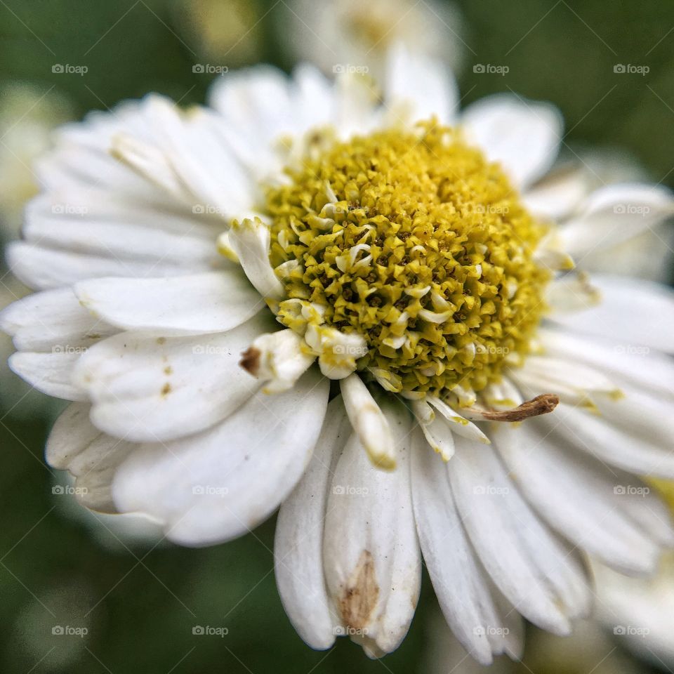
Is pixel column 84, row 55 further back in the scene than the white petal near column 374, row 543? Reply YES or NO.
YES
how far is the white petal near column 374, row 543 from the bruised brown petal near column 524, row 409 in real life
Tell me briefly.
About 1.0 cm apart.
So how far away from us is the curled white petal near column 368, row 422 in this picture? Tell me briefly.
Somewhere near 4.7 cm.
Depth of the daisy disc floret from the viewer? Tell me briefly.
5.2 cm.
